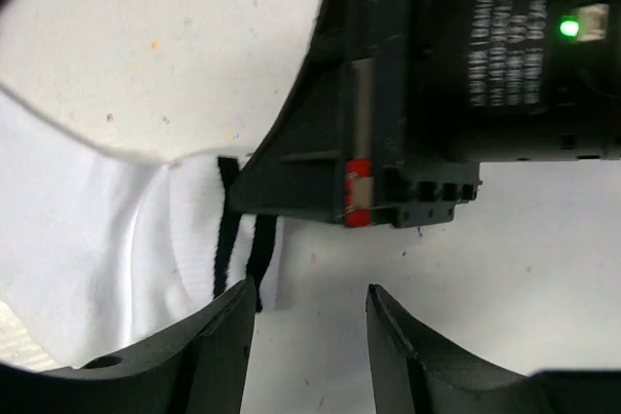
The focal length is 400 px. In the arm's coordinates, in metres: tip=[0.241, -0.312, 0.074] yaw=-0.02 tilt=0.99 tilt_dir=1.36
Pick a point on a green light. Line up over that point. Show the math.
Green light: pixel (569, 28)
Spot straight below the gripper: (282, 287)
Error right in the picture ≈ 0.040 m
Error up in the picture ≈ 0.061 m
Picture right, in the arm's axes = (cos(yaw), sin(yaw)) = (cos(-0.02), sin(-0.02)) = (1.000, -0.020)
Picture up, in the arm's axes = (-sin(yaw), cos(yaw)) = (0.020, 1.000)
Move = error right * picture right + error up * picture up = 0.040 * (1.000, -0.020) + 0.061 * (0.020, 1.000) = (0.041, 0.060) m
Goal = tip + move = (0.241, -0.312) + (0.041, 0.060) = (0.282, -0.252) m
Length of the move = sqrt(0.041^2 + 0.060^2) = 0.073 m
Lined up to begin with (within 0.02 m)? 0.073 >= 0.02, so no
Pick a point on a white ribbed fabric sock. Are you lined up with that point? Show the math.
White ribbed fabric sock: pixel (117, 247)
Spot straight below the gripper: (282, 287)
Error right in the picture ≈ -0.080 m
Error up in the picture ≈ 0.018 m
Picture right, in the arm's axes = (cos(yaw), sin(yaw)) = (cos(-0.02), sin(-0.02)) = (1.000, -0.020)
Picture up, in the arm's axes = (-sin(yaw), cos(yaw)) = (0.020, 1.000)
Move = error right * picture right + error up * picture up = -0.080 * (1.000, -0.020) + 0.018 * (0.020, 1.000) = (-0.080, 0.020) m
Goal = tip + move = (0.241, -0.312) + (-0.080, 0.020) = (0.161, -0.292) m
Length of the move = sqrt((-0.080)^2 + 0.020^2) = 0.082 m
Lined up (within 0.02 m)? 0.082 >= 0.02, so no
